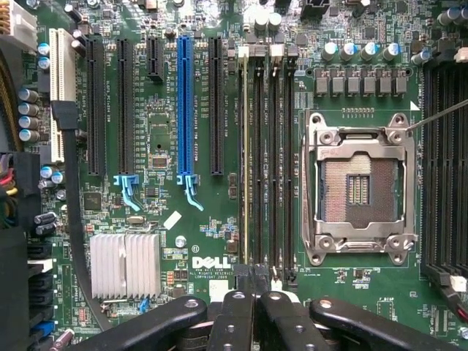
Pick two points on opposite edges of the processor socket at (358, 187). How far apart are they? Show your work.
Physical size: about 8.3 cm
Edge pixels: (358, 128), (358, 253)
Size in the image = 253 - 128 = 125 px
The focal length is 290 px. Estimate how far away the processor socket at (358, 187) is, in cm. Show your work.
Distance = focal length * physical size / size in the image = 290 * 8.3 / 125 = 19.3 cm
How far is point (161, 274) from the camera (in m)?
0.20
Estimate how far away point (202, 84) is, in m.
0.20
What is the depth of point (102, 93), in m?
0.19
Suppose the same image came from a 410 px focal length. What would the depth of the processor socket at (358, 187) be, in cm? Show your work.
Distance = focal length * physical size / size in the image = 410 * 8.3 / 125 = 27.2 cm
